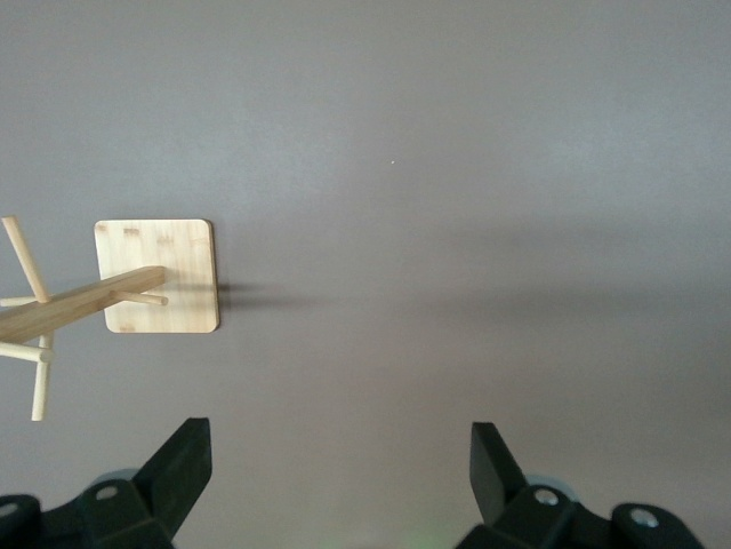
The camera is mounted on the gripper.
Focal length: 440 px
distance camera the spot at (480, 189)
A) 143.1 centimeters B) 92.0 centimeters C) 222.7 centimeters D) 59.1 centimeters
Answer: D
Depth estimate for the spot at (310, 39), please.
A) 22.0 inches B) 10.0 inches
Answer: A
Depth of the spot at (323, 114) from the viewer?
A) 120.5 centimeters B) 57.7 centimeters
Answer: B
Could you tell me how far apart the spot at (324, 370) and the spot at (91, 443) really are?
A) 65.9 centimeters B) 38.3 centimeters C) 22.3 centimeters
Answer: B
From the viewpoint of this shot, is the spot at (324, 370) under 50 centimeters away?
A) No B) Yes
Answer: A
